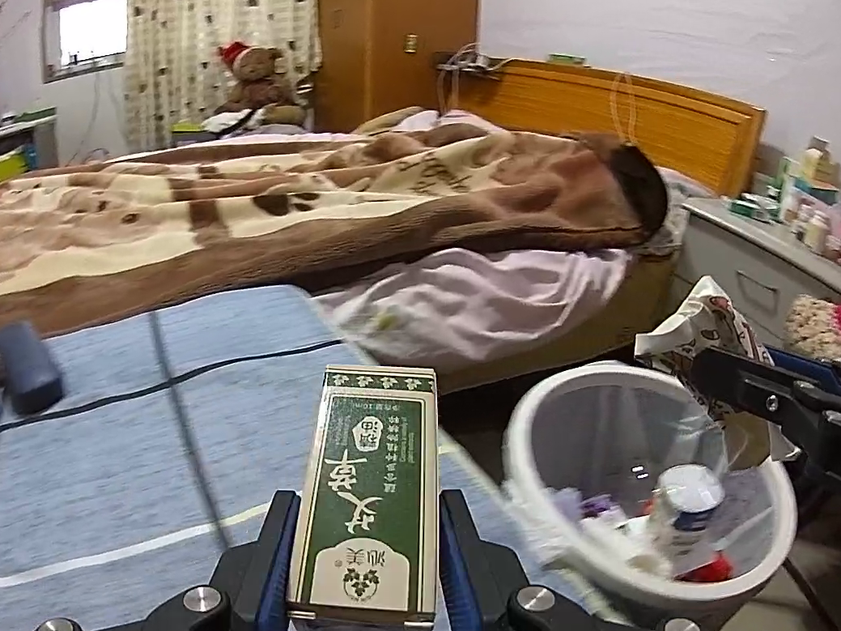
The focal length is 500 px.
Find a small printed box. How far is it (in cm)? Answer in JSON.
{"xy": [366, 551], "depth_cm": 9.7}
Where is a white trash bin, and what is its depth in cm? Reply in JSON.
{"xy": [600, 427], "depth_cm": 41.6}
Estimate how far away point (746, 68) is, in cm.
85.9
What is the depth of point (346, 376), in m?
0.133
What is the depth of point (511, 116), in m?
1.693
